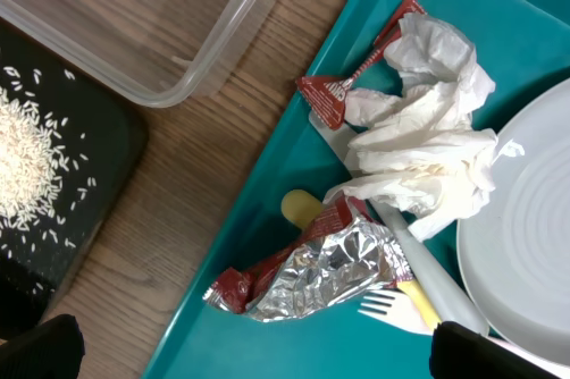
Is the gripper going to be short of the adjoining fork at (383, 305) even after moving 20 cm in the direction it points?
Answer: No.
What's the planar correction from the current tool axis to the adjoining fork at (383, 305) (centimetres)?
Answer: 8.5 right / 9.9 down
